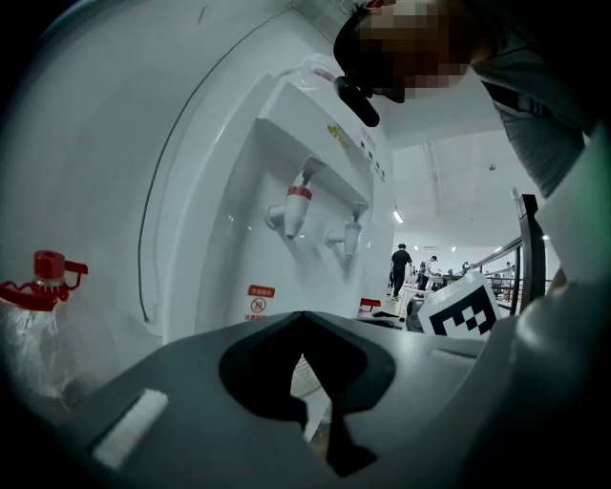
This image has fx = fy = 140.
what depth is the blue tap at
[meters] Roughly is fine. Tell me briefly. Looks like 0.21 m.
Tell me if the spot at pixel (x=244, y=259) is beyond 0.2 m from the camera. Return a boolean. False
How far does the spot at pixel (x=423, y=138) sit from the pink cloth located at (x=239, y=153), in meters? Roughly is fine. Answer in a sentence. I can't find the pink cloth in this picture.
Locate a red tap with one point. (x=297, y=205)
